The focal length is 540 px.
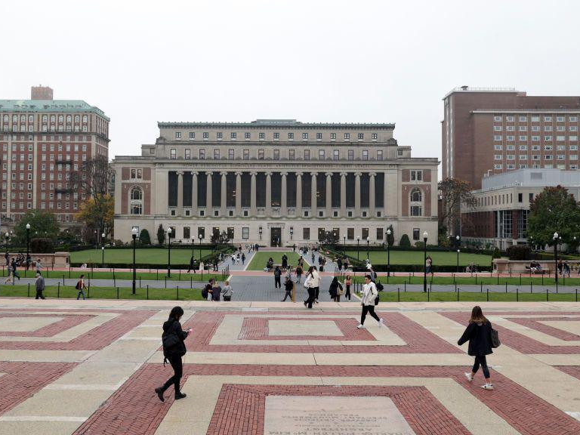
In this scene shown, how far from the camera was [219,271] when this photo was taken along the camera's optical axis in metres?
53.4

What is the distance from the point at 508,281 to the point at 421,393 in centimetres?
3505

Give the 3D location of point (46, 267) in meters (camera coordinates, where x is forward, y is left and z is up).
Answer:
(53.90, 24.89, -5.14)

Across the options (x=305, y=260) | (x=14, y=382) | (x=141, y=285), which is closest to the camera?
(x=14, y=382)

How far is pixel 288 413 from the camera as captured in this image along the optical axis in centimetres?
1106

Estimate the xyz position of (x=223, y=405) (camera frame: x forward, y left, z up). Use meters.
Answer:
(11.59, 1.44, -4.07)

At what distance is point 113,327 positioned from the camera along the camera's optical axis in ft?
66.7

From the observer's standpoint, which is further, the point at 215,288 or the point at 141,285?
the point at 141,285

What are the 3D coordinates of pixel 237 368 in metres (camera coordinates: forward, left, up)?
(14.63, 1.44, -4.14)

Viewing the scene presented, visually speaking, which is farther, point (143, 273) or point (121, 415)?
point (143, 273)

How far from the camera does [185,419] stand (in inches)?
421

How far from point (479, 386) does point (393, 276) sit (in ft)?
122

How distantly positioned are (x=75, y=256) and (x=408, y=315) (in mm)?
61211

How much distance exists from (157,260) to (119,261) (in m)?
4.81

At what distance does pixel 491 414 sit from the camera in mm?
11402

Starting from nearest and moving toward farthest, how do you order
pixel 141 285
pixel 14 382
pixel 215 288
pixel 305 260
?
pixel 14 382
pixel 215 288
pixel 141 285
pixel 305 260

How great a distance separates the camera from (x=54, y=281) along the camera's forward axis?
134 ft

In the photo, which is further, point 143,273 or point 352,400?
point 143,273

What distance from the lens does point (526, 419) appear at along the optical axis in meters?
11.1

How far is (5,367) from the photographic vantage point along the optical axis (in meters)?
14.3

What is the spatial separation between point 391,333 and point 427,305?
8.37 metres

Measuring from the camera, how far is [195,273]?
48634 mm

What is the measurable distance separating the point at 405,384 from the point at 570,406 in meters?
3.55
